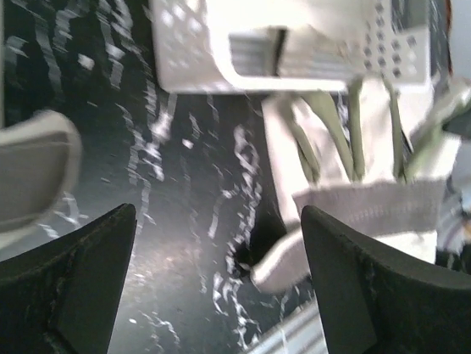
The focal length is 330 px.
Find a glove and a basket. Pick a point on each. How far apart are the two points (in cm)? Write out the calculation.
Glove: pixel (353, 171), depth ≈ 26.6 cm
Basket: pixel (215, 43), depth ≈ 16.7 cm
Difference in the image plane ≈ 12.7 cm
Depth difference = 26.6 − 16.7 = 9.9 cm
Distance = √(difference in the image plane² + depth difference²) = √(12.7² + 9.9²) = 16.1 cm
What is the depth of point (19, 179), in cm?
13.9
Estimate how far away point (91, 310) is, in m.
0.101
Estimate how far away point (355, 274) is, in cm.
9.0
